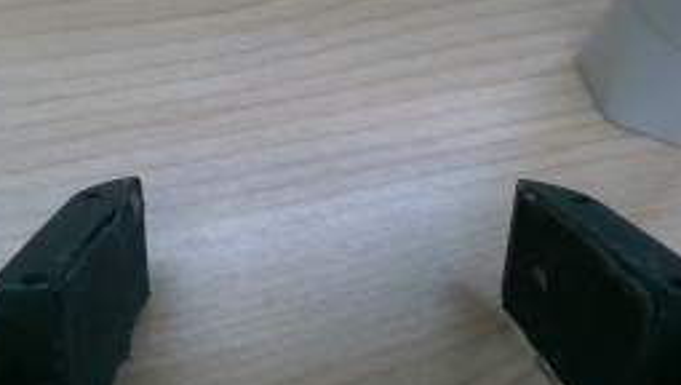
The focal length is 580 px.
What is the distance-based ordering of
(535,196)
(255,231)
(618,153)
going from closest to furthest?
(535,196) → (255,231) → (618,153)

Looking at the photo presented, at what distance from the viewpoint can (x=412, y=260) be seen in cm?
11.6

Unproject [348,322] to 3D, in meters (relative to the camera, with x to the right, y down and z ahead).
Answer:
(0.001, 0.024, 0.108)

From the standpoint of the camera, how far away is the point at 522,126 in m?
0.14

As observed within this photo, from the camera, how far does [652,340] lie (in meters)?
0.07

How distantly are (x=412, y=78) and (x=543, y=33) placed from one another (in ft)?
0.13

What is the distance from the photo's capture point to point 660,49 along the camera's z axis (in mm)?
121

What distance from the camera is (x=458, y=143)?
13.1cm

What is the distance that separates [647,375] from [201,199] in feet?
0.26

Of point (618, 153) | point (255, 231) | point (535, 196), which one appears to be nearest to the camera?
point (535, 196)

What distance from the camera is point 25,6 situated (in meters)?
0.13

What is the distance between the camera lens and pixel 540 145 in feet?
0.44

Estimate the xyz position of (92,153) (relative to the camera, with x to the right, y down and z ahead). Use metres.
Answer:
(-0.052, -0.008, 0.115)

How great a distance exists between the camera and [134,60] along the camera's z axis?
0.419 ft

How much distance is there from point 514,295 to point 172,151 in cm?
7.2

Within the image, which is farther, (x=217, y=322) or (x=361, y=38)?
(x=361, y=38)

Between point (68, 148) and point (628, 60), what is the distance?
4.68 inches

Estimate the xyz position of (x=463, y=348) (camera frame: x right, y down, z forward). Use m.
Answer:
(0.022, 0.028, 0.109)

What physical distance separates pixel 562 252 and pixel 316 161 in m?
0.06

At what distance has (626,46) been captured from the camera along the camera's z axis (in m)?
0.13

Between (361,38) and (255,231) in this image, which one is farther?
(361,38)

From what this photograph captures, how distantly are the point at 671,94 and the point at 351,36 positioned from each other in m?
0.07
